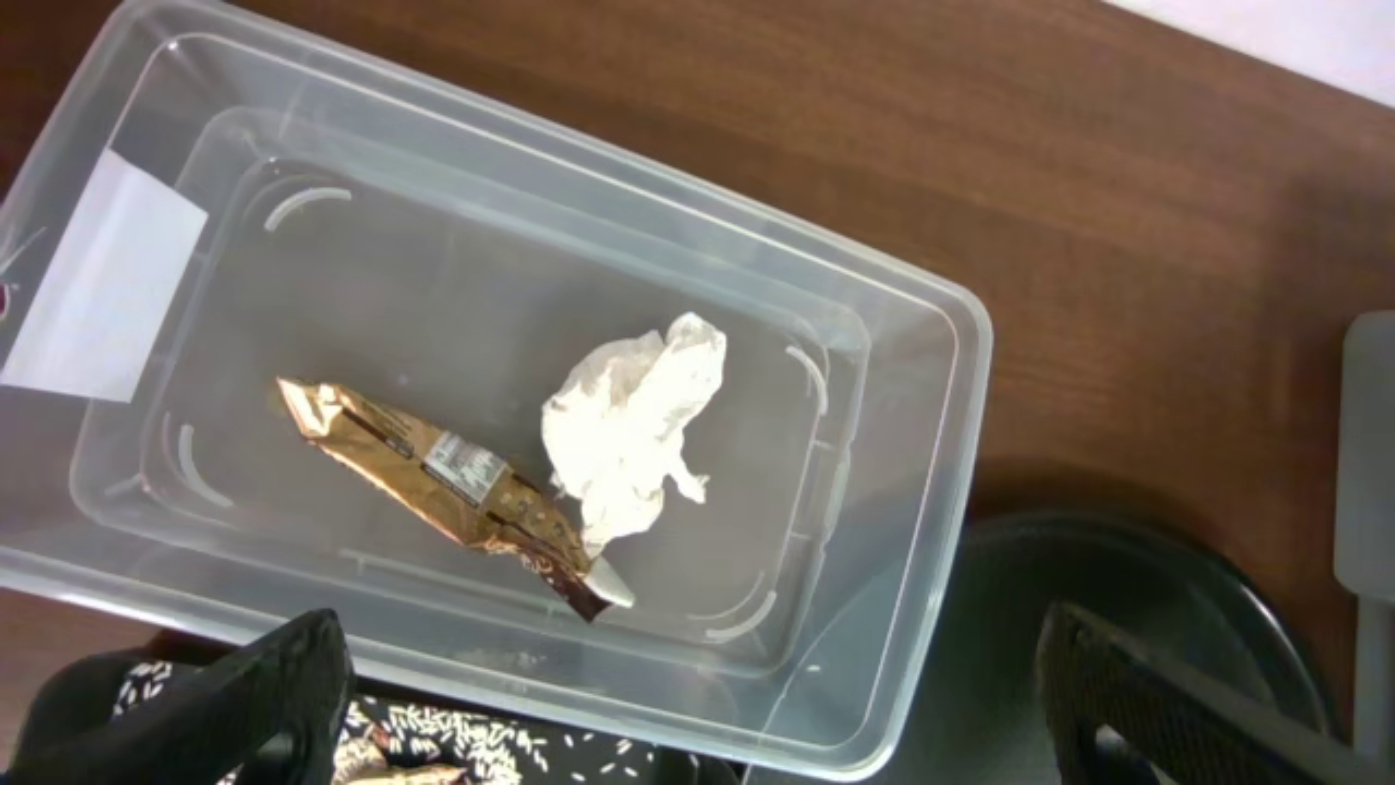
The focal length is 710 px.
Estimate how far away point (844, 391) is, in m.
0.366
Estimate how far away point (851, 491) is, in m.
0.346
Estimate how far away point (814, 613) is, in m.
0.341
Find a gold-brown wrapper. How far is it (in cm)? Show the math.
Pixel: (432, 469)
Edges: (306, 381), (586, 574)
Apparent size = √((586 - 306)² + (574 - 381)²) = 340 px
Actual size ≈ 13.7 cm
Depth = focal length · actual size / apparent size = 710 · 13.7 / 340 = 28.6 cm
